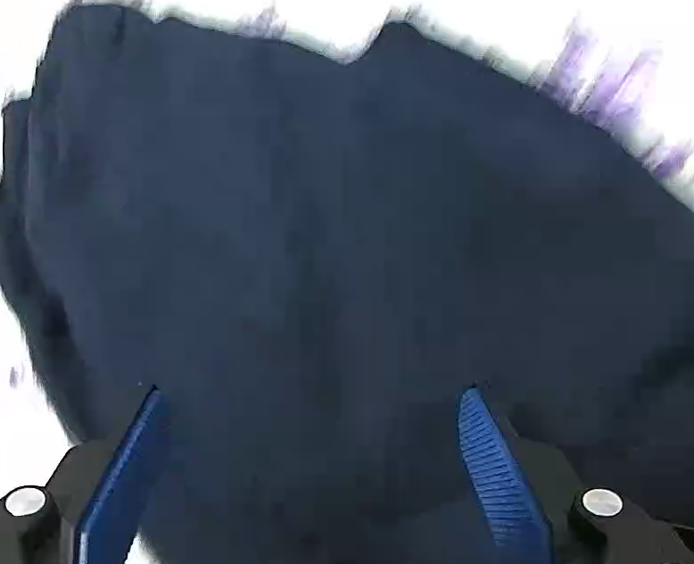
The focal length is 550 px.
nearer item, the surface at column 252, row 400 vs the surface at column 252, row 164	the surface at column 252, row 400
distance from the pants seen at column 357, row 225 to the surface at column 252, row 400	7.7 cm
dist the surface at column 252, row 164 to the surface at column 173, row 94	8.0 cm
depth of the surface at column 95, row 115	28.8 cm
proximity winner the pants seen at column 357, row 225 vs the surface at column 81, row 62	the pants seen at column 357, row 225
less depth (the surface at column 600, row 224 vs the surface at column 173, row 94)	the surface at column 600, row 224
